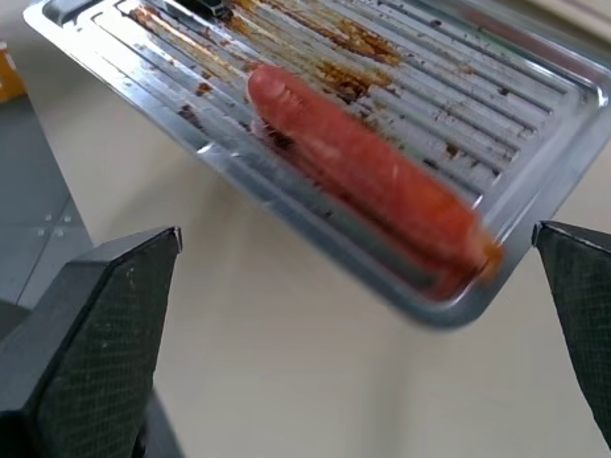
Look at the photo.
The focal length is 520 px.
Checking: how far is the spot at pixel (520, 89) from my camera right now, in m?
The spot at pixel (520, 89) appears at a camera distance of 0.200 m.
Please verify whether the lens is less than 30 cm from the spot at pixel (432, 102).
yes
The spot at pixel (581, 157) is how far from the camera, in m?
The spot at pixel (581, 157) has a depth from the camera of 0.177 m.
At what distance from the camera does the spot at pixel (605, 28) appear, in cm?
Measured from the camera, the spot at pixel (605, 28) is 28.2 cm away.
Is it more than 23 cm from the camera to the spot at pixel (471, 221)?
no
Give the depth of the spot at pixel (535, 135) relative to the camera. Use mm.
The depth of the spot at pixel (535, 135) is 188 mm.
